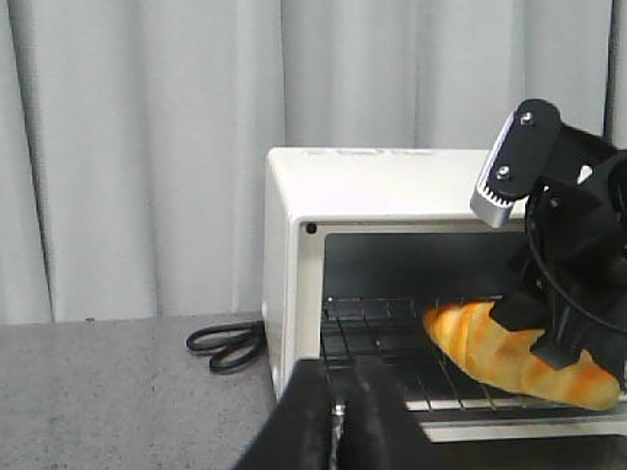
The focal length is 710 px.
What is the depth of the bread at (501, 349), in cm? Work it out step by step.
True size ≈ 15.3 cm
Opposite edges: (425, 311), (611, 405)
Size in the image = √((611 - 425)² + (405 - 311)²) = 208 px
Distance from the camera = focal length × true size / size in the image = 710 × 15.3 / 208 = 52.2 cm
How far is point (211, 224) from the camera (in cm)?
76.4
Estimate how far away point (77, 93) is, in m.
0.688
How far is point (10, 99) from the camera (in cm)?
67.9
